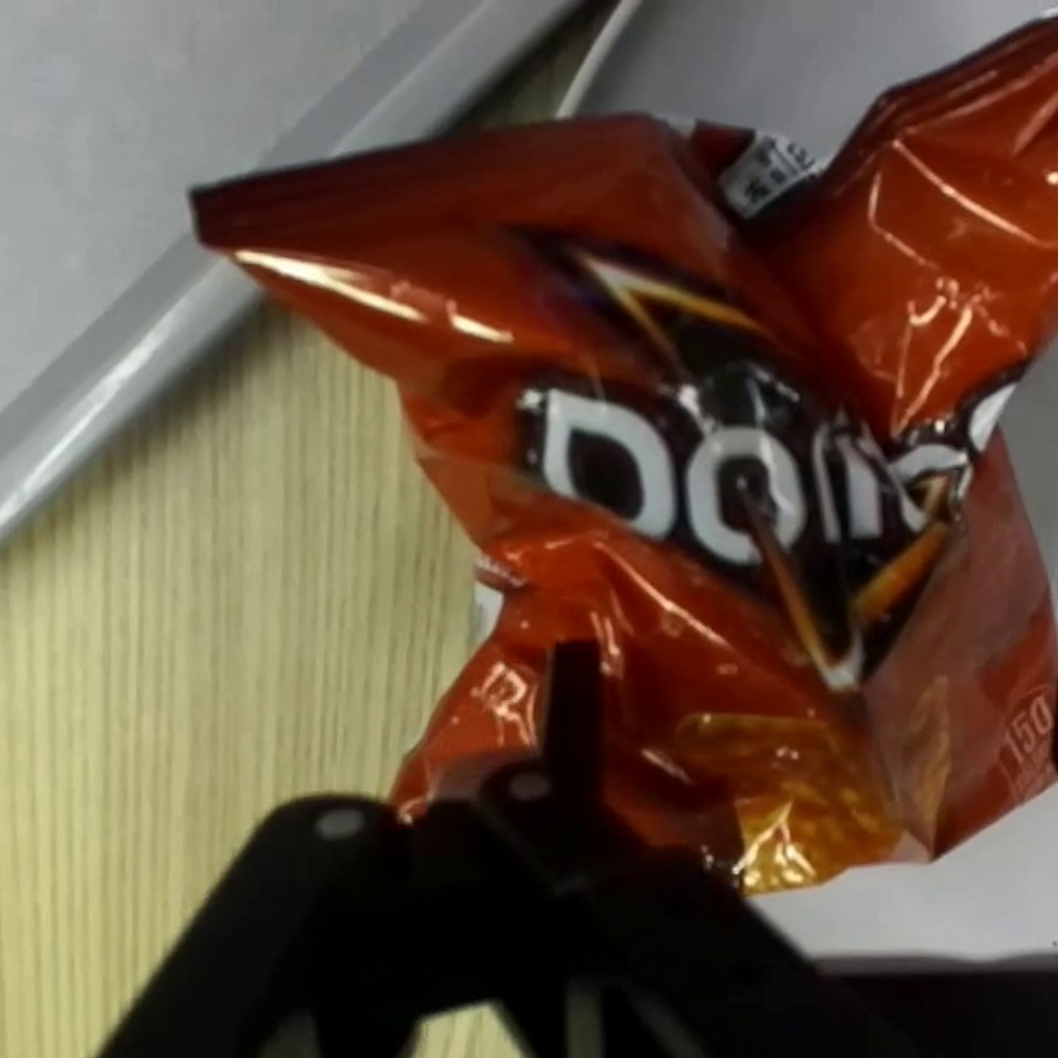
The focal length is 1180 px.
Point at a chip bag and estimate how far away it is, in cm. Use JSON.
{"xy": [705, 329], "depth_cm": 13.5}
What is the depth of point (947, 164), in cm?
15.1
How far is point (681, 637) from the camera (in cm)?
15.0
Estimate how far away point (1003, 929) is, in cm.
23.9
